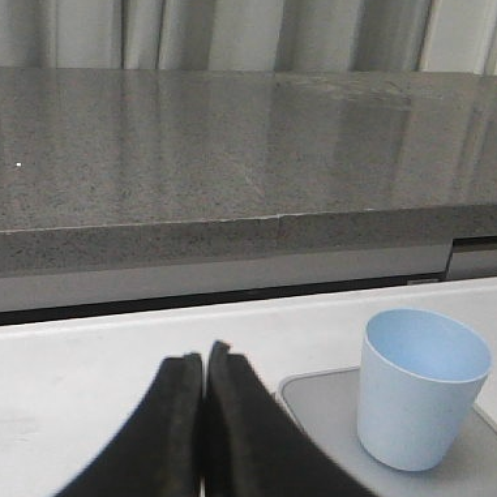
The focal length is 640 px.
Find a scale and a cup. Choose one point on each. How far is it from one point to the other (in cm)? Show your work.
Scale: at (484, 496), depth ≈ 39.2 cm
Cup: at (427, 363), depth ≈ 41.2 cm
Difference across the image ≈ 8.2 cm
Depth difference = 41.2 - 39.2 = 2.0 cm
Straight-line distance = √(difference across the image² + depth difference²) = √(8.2² + 2.0²) = 8.4 cm
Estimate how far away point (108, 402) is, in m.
0.494
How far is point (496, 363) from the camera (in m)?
0.577
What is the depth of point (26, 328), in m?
0.571
